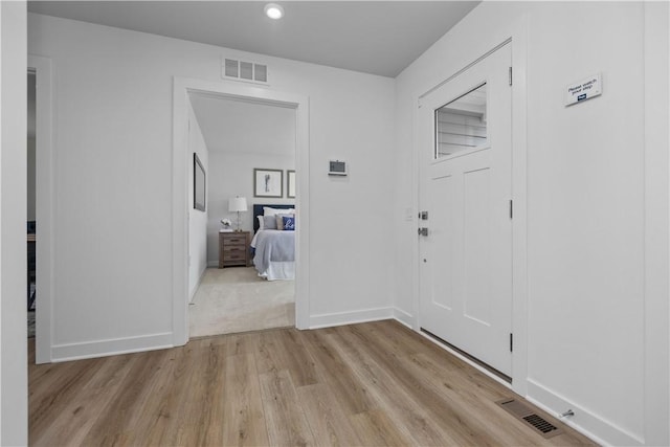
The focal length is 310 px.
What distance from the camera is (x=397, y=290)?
3025mm

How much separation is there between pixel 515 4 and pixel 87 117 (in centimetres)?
285

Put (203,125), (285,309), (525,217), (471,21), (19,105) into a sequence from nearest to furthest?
(19,105)
(525,217)
(471,21)
(285,309)
(203,125)

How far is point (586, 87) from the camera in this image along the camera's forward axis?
4.63 ft

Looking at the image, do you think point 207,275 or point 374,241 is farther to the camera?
point 207,275

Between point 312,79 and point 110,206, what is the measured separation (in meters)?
1.92

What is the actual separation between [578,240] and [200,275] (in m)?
4.79

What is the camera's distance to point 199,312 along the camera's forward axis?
3.25m

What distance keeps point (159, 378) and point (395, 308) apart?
2014 mm

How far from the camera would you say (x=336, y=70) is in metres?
2.88

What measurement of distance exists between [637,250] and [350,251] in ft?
6.57

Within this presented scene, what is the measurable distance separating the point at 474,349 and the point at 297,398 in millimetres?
1213

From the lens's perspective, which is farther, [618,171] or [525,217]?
[525,217]

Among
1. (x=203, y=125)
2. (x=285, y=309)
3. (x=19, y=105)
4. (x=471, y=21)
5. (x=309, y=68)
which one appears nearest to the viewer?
(x=19, y=105)

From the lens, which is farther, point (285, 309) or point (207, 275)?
point (207, 275)

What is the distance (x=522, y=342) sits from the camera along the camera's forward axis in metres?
1.72

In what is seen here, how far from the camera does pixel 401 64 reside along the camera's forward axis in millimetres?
2812

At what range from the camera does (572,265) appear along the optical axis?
58.3 inches

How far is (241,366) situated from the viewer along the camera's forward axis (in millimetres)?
2055

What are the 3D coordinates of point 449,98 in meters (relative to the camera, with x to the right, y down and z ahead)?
(0.86, -0.93, 2.33)

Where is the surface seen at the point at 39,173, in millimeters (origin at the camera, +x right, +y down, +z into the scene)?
(-1988, -338, 2100)

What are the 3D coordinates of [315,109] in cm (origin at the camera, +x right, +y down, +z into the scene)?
(-17, -102, 280)

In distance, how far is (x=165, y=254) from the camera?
2396 mm
